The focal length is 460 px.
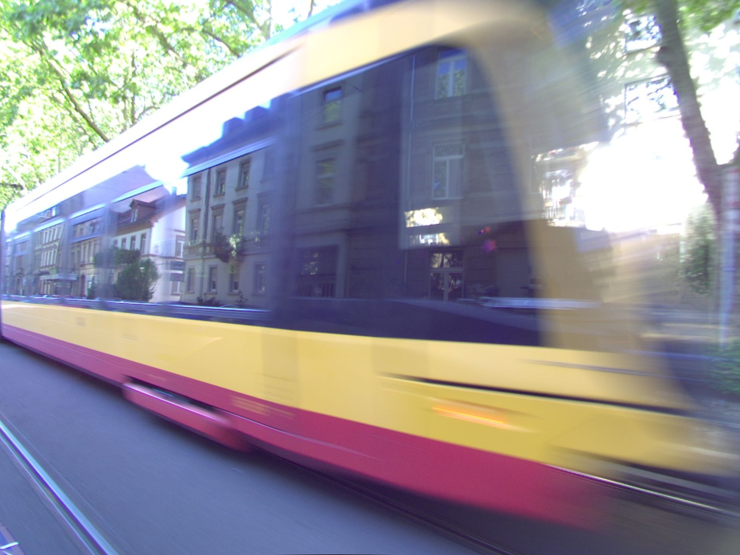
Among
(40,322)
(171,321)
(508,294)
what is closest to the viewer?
(508,294)

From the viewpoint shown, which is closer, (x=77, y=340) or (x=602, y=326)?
(x=602, y=326)

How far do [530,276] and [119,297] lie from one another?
15.2ft

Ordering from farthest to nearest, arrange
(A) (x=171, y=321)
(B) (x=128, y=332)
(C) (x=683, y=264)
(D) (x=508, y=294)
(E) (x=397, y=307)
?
(B) (x=128, y=332) → (A) (x=171, y=321) → (E) (x=397, y=307) → (D) (x=508, y=294) → (C) (x=683, y=264)

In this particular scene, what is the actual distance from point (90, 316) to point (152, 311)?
73.3 inches

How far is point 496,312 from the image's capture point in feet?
7.11

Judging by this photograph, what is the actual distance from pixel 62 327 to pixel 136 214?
3028 mm

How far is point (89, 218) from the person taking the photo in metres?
5.82

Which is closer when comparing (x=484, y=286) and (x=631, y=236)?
(x=631, y=236)

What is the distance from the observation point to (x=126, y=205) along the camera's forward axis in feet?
16.4

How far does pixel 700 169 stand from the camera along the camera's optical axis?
71.3 inches

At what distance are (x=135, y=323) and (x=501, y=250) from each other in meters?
3.93

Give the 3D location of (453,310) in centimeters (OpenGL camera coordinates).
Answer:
(40, -15, -222)

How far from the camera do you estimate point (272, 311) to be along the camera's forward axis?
3130mm

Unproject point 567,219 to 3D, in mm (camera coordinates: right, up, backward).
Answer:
(831, 237, -2019)

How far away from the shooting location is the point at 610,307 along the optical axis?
6.30ft

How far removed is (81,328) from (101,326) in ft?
2.51

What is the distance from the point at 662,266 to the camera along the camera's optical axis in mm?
1885

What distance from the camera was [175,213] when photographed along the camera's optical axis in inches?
232

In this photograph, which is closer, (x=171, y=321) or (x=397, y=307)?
(x=397, y=307)

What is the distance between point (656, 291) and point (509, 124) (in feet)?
2.94

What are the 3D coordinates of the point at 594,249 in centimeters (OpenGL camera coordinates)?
(92, 11, -197)

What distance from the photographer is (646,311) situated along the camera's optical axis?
6.07ft
